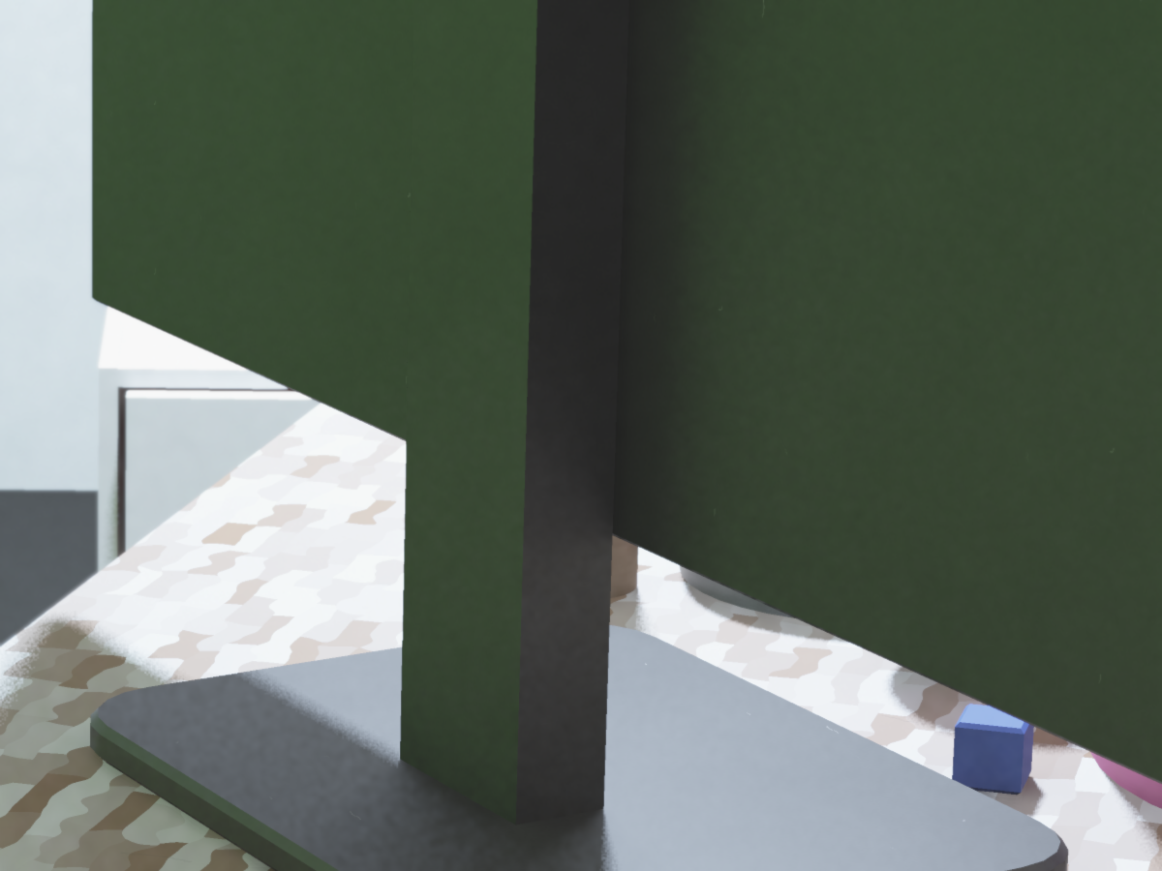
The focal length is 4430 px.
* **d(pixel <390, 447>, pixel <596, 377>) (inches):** 15.7
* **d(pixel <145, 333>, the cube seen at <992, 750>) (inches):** 59.4
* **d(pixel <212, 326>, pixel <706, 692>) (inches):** 6.9
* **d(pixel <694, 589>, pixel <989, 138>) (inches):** 15.4
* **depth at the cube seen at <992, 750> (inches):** 44.0
